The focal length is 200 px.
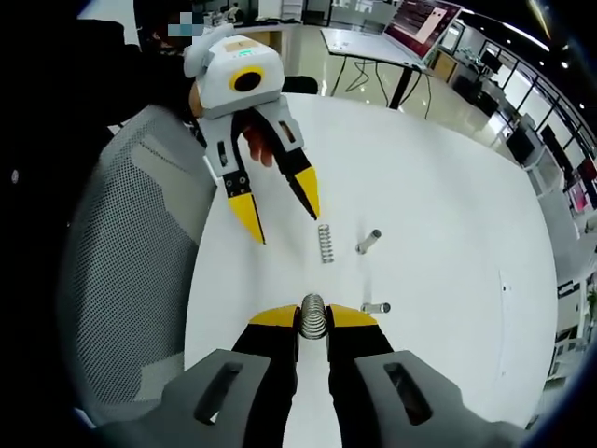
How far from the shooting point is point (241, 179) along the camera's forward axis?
0.532 feet

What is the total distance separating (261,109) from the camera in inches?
6.46

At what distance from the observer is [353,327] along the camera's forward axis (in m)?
0.081

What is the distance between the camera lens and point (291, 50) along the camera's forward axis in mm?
1611

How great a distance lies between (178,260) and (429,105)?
290.1 centimetres

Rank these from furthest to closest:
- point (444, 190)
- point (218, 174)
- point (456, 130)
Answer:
1. point (456, 130)
2. point (444, 190)
3. point (218, 174)

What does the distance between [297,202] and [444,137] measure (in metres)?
0.474

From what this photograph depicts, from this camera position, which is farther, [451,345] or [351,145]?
[351,145]

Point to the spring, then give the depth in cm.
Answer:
(315, 318), 10.6 cm

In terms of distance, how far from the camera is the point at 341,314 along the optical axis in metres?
0.095

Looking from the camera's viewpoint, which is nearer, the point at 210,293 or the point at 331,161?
the point at 210,293

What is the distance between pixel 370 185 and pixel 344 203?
6.4 cm

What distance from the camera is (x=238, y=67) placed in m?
0.102

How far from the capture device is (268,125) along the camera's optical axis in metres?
0.173

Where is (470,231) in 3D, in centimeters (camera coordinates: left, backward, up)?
(-32.8, -29.5, -2.2)

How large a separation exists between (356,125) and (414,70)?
24.5 centimetres

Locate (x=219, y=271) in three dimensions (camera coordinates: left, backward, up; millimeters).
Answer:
(114, -237, -66)

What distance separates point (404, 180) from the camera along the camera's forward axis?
1.085 ft
